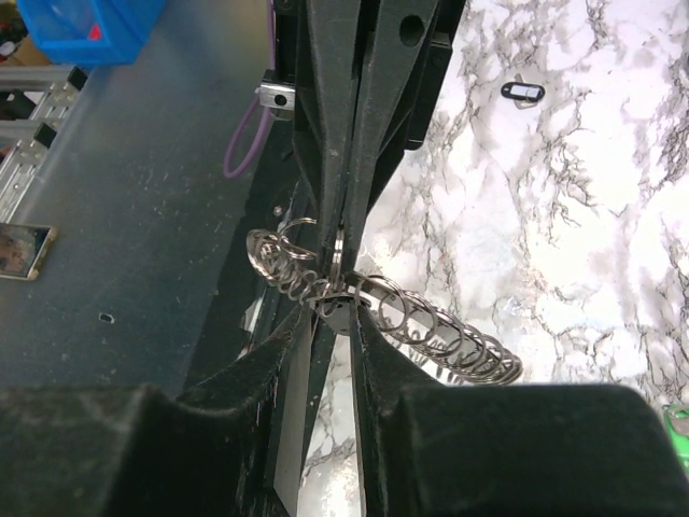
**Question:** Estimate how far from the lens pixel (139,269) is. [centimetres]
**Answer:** I'd estimate 52.3cm.

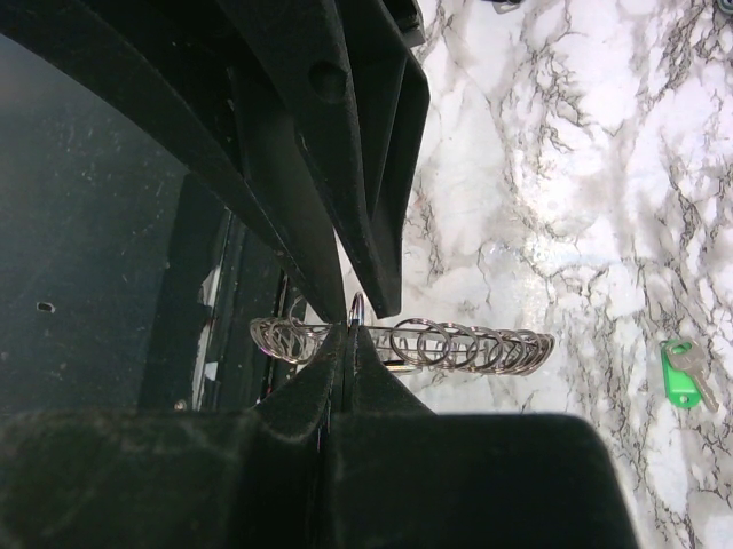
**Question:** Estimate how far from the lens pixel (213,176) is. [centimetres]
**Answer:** I'd estimate 11.7cm.

